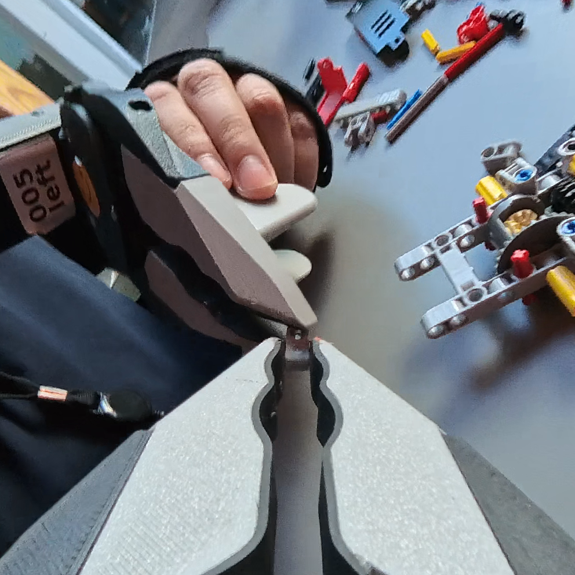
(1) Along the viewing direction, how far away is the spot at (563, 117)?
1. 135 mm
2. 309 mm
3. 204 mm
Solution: 3
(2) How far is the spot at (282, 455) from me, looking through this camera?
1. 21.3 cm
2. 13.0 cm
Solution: 1
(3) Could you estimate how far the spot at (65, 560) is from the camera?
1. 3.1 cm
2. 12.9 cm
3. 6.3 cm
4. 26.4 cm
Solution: 3
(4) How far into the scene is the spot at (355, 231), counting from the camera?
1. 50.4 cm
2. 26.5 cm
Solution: 2
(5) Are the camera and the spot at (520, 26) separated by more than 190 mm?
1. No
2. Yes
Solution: 2
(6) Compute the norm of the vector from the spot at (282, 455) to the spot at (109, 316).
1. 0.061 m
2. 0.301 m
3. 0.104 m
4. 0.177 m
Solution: 4
